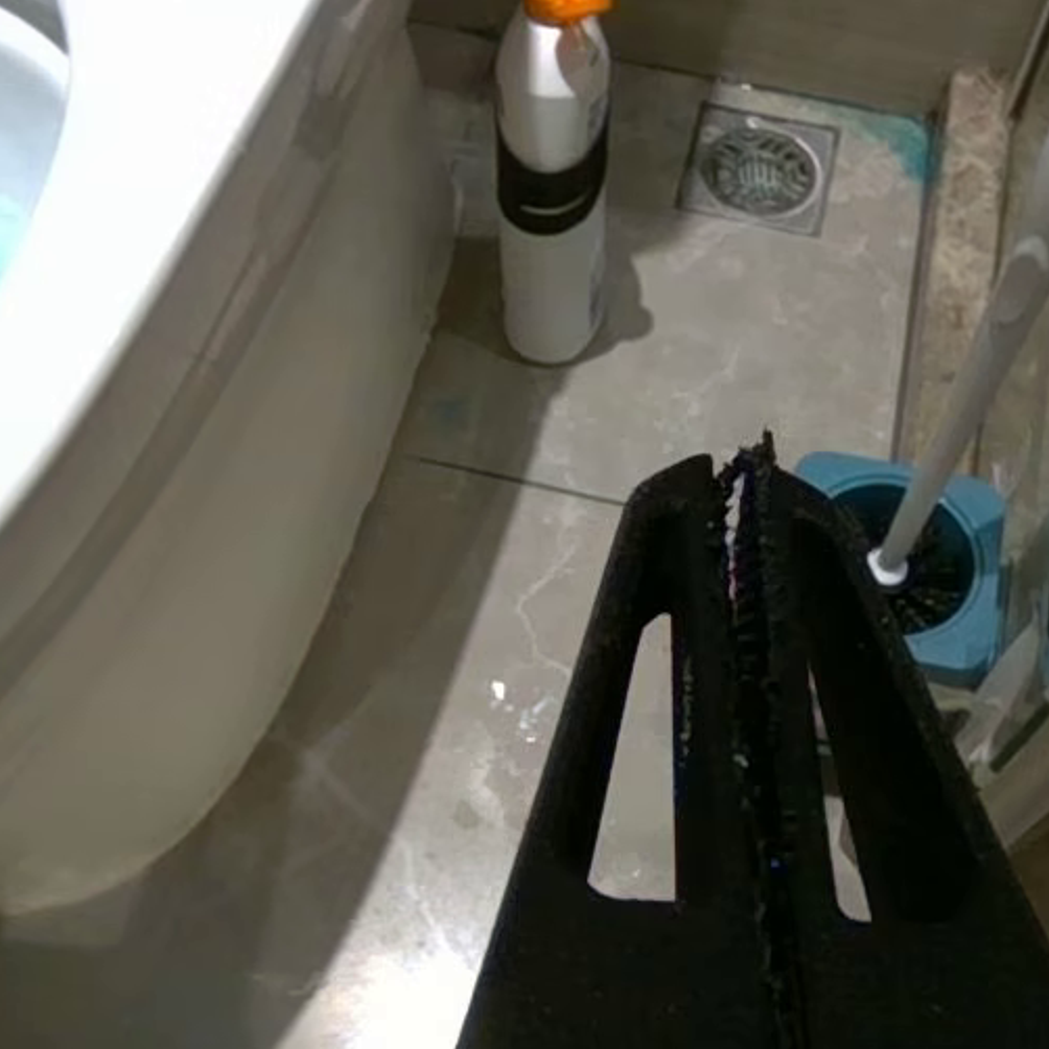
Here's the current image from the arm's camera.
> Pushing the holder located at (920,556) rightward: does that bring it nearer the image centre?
no
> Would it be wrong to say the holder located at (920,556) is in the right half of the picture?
no
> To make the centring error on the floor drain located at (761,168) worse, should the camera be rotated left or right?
left
